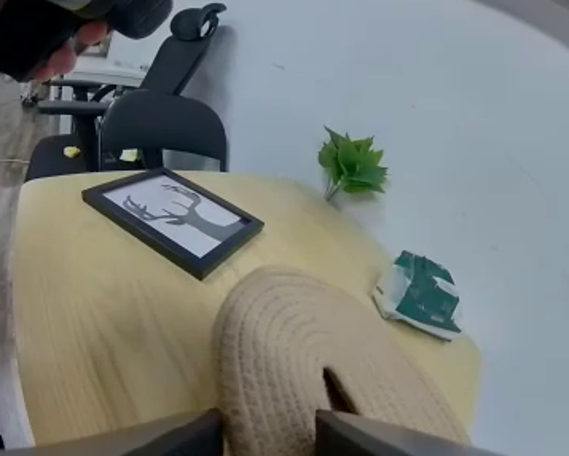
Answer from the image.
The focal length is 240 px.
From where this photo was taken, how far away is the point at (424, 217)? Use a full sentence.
From the lens, the point at (424, 217) is about 49.6 centimetres away.
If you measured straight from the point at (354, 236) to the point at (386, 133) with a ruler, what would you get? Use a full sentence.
The actual distance between the point at (354, 236) and the point at (386, 133) is close to 25.5 centimetres.
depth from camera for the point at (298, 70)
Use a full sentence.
In this image, the depth of the point at (298, 70) is roughly 71.2 centimetres.
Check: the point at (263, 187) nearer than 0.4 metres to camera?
No
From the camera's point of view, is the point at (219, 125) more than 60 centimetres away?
Yes
